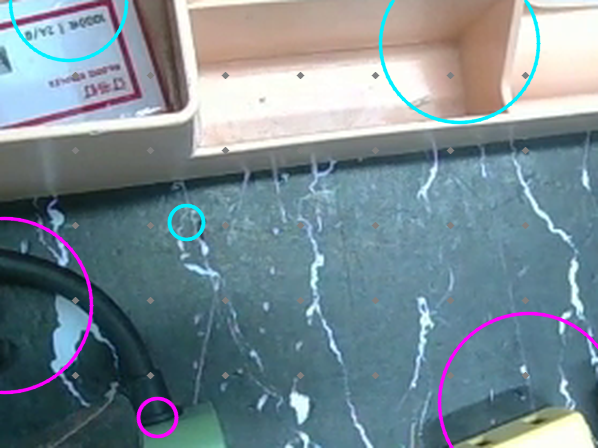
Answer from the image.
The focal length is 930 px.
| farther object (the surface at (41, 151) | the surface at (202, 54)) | the surface at (202, 54) |
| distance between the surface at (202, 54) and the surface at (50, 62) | 3.9 cm |
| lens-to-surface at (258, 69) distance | 26.4 cm |
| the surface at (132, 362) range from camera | 24.8 cm |
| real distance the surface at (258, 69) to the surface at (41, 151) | 8.3 cm |
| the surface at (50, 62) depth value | 25.3 cm |
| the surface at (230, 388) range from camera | 26.8 cm |
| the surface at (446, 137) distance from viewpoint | 26.1 cm |
